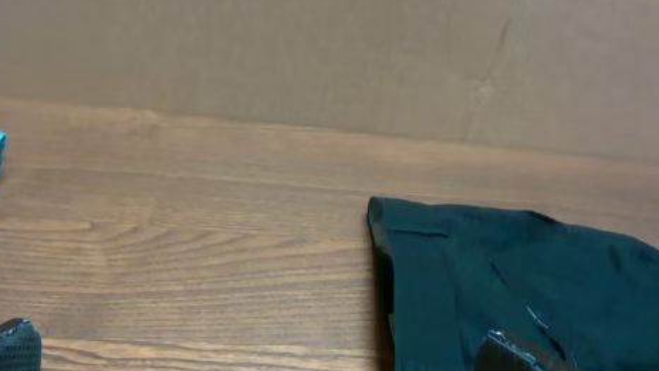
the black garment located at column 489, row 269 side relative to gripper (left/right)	right
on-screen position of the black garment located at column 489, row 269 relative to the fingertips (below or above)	above
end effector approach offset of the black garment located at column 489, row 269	221 mm
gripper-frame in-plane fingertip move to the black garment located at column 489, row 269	177 mm right / 145 mm down
